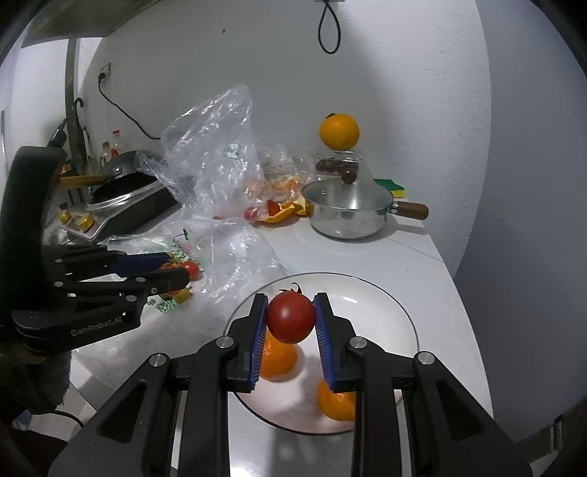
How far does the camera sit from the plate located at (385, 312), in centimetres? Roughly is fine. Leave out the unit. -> 21
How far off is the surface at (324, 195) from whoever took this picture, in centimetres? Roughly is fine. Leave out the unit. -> 42
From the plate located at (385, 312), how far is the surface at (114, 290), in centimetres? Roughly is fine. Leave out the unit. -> 24
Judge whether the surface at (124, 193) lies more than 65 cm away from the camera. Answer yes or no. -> no
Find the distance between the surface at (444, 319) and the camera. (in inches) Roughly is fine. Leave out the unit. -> 8
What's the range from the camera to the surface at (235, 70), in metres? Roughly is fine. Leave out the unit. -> 0.53
